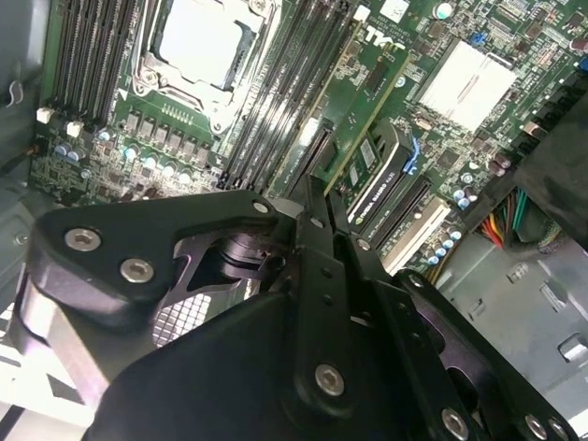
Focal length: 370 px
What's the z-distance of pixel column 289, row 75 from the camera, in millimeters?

approximately 235 millimeters

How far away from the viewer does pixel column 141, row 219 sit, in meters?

approximately 0.09 meters

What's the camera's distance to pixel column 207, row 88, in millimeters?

approximately 237 millimeters

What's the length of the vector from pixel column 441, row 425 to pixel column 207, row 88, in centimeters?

approximately 23 centimeters

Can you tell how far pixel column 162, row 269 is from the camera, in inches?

approximately 3 inches

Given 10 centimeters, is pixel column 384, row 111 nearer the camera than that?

nope

